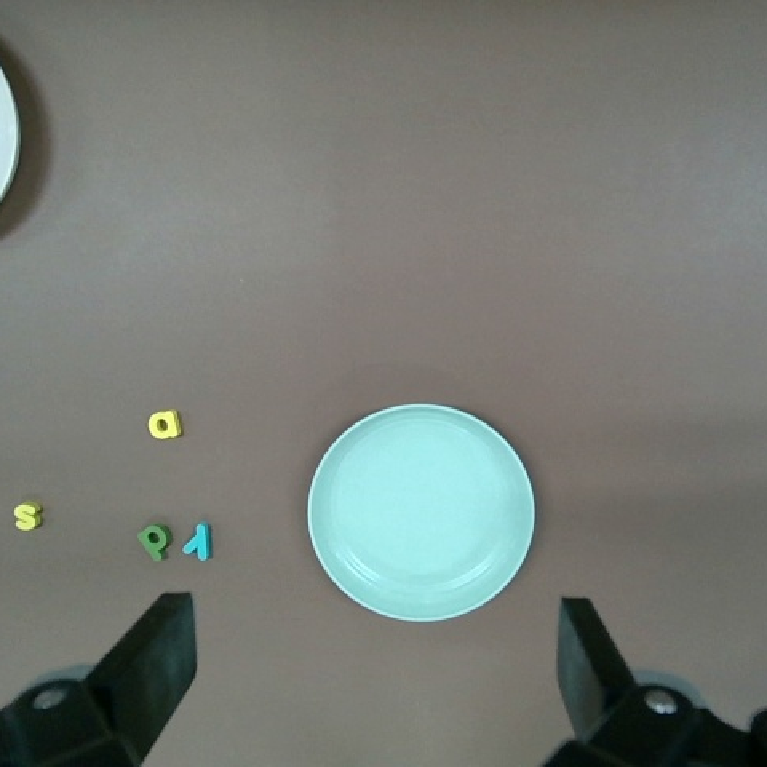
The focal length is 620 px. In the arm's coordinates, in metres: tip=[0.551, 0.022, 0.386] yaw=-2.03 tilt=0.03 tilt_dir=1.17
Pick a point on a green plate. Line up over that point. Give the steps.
Green plate: pixel (421, 512)
Spot straight below the gripper: (420, 405)
Error right in the picture ≈ -0.001 m
Error up in the picture ≈ -0.101 m
Picture right, in the arm's axes = (cos(yaw), sin(yaw)) = (cos(-2.03), sin(-2.03)) = (-0.443, -0.896)
Picture up, in the arm's axes = (-sin(yaw), cos(yaw)) = (0.896, -0.443)
Move = error right × picture right + error up × picture up = -0.001 × (-0.443, -0.896) + (-0.101) × (0.896, -0.443) = (-0.090, 0.046) m
Target = tip + move = (0.551, 0.022) + (-0.090, 0.046) = (0.461, 0.068) m
Distance to move = √((-0.090)² + 0.046²) = 0.101 m
Lined up to begin with (within 0.02 m)? 0.101 ≥ 0.02, so no
